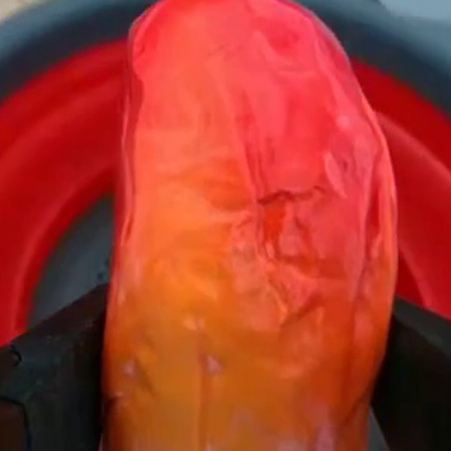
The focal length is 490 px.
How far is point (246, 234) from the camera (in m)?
0.08
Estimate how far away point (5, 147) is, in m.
0.14
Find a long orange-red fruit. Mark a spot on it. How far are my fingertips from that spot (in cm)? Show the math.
Where the fingertips would meet: at (230, 302), depth ≈ 10.9 cm
Long orange-red fruit: at (249, 311), depth ≈ 7.8 cm
Forward = object depth − fingertip depth = 7.8 − 10.9 = -3.1 cm
Right of the fingertips ≈ 0.0 cm
Down from the fingertips ≈ -0.4 cm
Distance = √(forward² + right² + down²) = √((-3.1)² + 0.0² + (-0.4)²) = 3.1 cm
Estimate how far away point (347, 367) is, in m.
0.08
